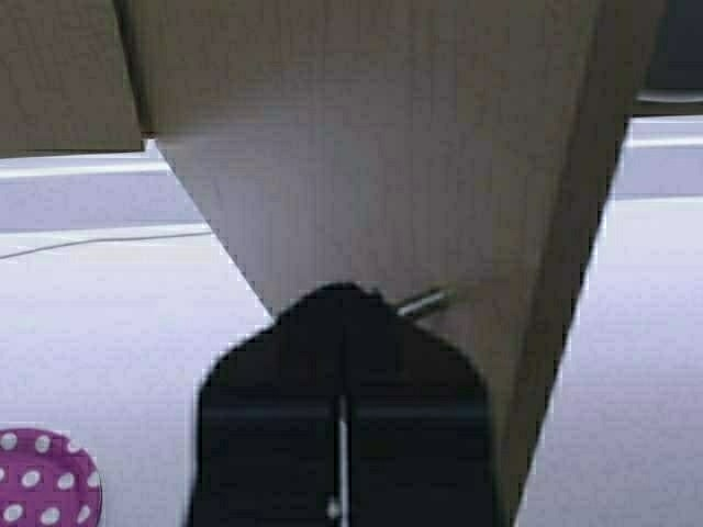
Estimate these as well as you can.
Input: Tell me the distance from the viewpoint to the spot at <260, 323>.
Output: approx. 83.8 centimeters
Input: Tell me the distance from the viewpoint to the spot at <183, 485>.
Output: approx. 67.9 centimeters
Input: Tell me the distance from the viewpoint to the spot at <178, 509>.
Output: approx. 66.2 centimeters
